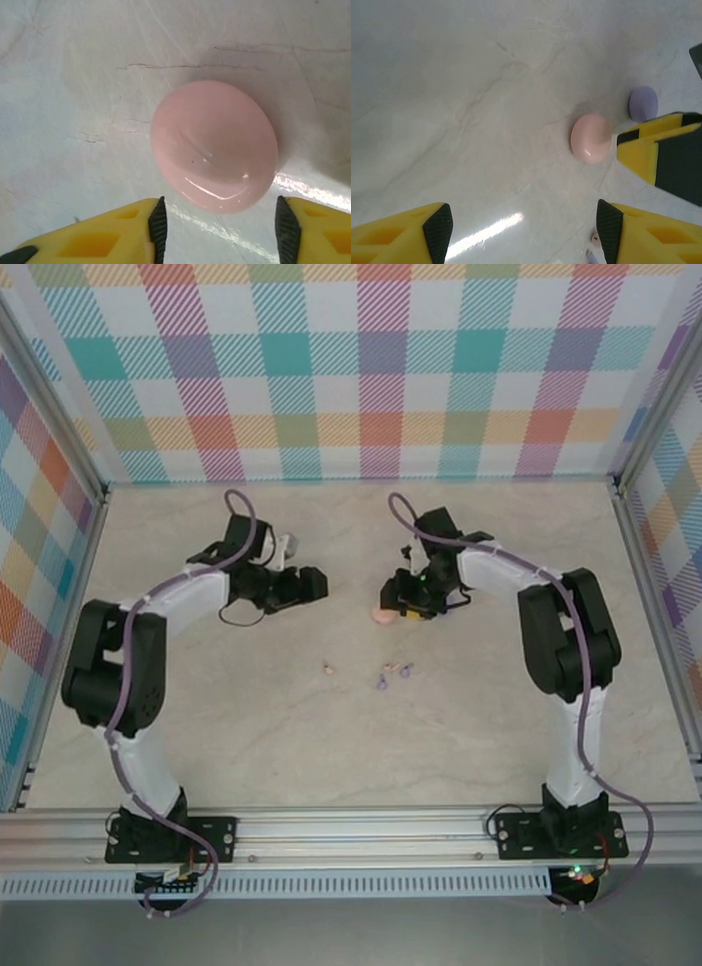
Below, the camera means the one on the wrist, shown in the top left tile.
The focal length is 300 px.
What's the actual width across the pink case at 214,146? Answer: 4.7 cm
